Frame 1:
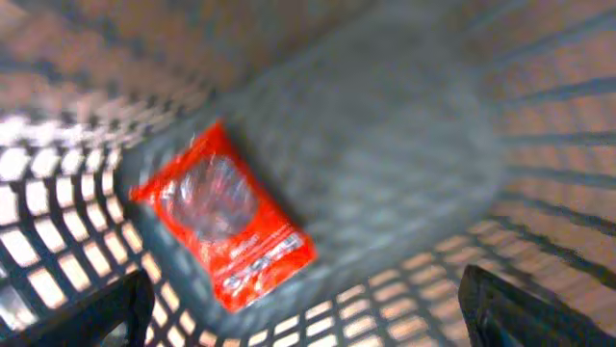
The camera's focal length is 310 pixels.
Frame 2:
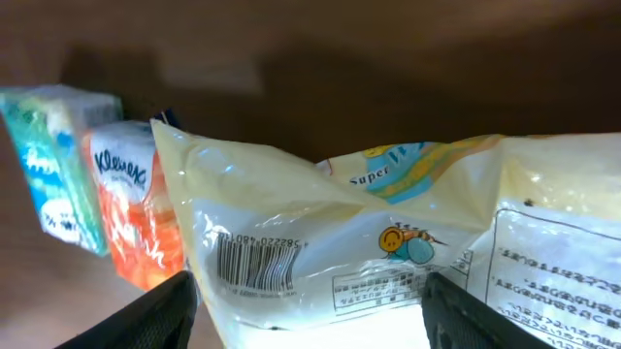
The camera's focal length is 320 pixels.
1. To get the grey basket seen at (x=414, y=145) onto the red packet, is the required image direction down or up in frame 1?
down
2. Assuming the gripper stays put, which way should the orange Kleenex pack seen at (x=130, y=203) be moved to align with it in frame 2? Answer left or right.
right
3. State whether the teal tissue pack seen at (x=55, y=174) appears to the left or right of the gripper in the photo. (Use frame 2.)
left
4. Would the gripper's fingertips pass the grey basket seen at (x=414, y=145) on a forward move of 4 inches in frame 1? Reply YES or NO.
NO
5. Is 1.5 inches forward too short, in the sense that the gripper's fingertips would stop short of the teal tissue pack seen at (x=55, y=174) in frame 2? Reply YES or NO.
YES
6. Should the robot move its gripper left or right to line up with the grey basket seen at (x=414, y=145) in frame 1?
right
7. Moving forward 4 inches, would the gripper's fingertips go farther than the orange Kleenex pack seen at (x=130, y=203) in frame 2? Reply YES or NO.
YES
